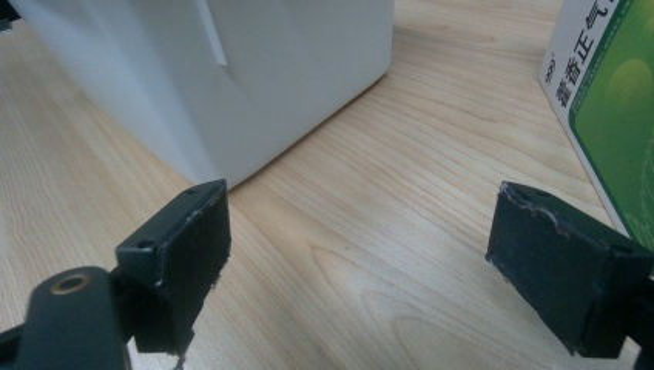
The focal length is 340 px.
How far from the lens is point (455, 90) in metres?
0.220

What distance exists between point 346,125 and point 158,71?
11.3 cm

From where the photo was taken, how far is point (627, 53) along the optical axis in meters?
0.134

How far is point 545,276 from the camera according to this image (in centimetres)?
7.4

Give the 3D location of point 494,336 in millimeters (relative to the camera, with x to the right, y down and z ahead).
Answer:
(59, 54, 118)

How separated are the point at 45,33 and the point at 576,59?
28.5 cm

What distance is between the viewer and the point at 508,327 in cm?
11.9

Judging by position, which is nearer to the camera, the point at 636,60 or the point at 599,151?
the point at 636,60

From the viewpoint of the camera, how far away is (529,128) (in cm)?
18.8

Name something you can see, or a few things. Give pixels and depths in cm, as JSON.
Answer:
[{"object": "carton", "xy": [610, 100], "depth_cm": 14.3}, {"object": "box wall", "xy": [232, 70], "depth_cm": 14.2}]

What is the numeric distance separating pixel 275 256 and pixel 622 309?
0.118 metres

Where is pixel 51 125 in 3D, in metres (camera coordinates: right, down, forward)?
(-0.204, -0.044, 0.247)

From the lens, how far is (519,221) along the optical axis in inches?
3.20

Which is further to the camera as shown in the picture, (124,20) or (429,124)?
(429,124)

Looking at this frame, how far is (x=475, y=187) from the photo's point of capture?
164mm

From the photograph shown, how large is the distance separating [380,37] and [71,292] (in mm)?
202

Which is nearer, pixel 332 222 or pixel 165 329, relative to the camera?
pixel 165 329

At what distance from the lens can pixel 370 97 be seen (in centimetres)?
22.4
